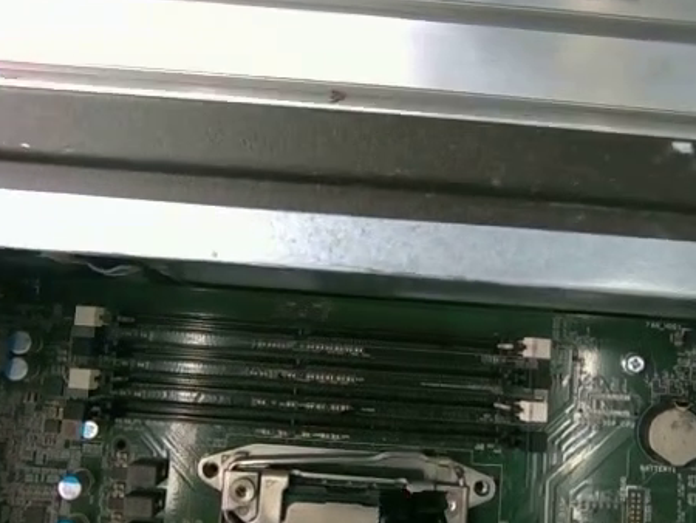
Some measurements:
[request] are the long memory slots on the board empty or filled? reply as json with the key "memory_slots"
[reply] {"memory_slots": "empty"}
[request] Distance from camera: which is greater, the surface at (x=611, y=141) or the surface at (x=153, y=13)? Tell me briefly.
[reply] That's the surface at (x=153, y=13).
[request] How far apart, point to point, are the surface at (x=153, y=13) and the metal case wall at (x=376, y=167) in m? Tell me briefly.
[reply] Approximately 0.228 metres.
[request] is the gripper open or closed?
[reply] can't tell, since no gripper fingers are clearly visible in the photo.
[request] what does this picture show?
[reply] a close view of a green computer motherboard with memory slots, a metal cpu socket frame and a coin battery, next to long silvery metal bars or case edges.
